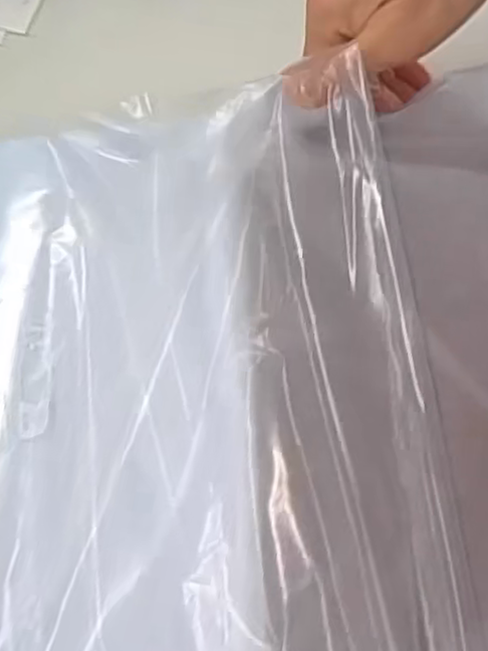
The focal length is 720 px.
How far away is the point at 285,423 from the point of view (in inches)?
9.73

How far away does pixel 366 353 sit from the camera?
25.7 cm

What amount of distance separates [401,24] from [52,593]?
264mm

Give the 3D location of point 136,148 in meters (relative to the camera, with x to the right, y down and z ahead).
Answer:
(-0.050, -0.084, 0.337)

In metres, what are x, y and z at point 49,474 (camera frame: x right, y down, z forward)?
(-0.083, 0.063, 0.319)

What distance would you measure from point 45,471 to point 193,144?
156 millimetres

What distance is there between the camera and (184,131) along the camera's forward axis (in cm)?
32.0

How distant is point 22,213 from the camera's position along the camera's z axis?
14.07 inches

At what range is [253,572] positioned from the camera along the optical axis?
0.24 meters

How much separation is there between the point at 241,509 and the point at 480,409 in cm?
9.3

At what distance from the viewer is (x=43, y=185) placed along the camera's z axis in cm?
36.1

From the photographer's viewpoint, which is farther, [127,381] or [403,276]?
[127,381]

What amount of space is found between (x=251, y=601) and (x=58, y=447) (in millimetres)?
122

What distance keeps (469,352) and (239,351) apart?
8.5 cm

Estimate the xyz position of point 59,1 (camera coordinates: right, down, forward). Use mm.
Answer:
(-107, -189, 412)

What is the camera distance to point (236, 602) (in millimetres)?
243

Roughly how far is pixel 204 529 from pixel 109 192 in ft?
0.55

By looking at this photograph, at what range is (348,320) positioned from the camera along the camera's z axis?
0.26 meters

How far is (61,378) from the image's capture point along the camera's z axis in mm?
334
